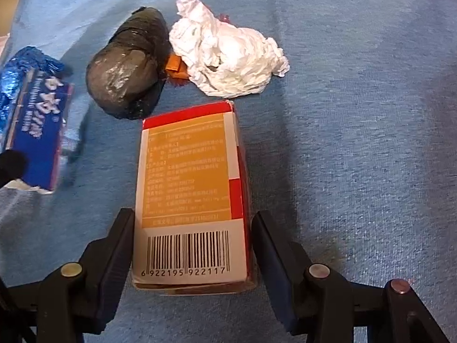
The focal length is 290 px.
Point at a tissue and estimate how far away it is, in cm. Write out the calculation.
Location: (229, 59)
Opposite edges: (170, 30), (268, 81)
Span in pixels = sqrt((268 - 170)^2 + (81 - 30)^2) = 110 px
True span: about 6.7 cm
Depth = focal length * true span / span in pixels = 290 * 6.7 / 110 = 17.7 cm
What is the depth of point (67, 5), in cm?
45.8
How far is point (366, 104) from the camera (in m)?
0.150
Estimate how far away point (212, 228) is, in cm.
10.0
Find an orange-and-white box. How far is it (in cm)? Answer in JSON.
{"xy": [193, 211], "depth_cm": 10.6}
